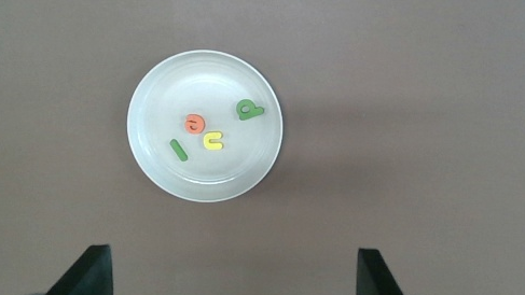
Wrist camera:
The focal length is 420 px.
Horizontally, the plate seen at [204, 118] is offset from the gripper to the left.
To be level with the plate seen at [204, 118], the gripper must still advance 389 mm.
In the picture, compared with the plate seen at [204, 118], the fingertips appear lower.
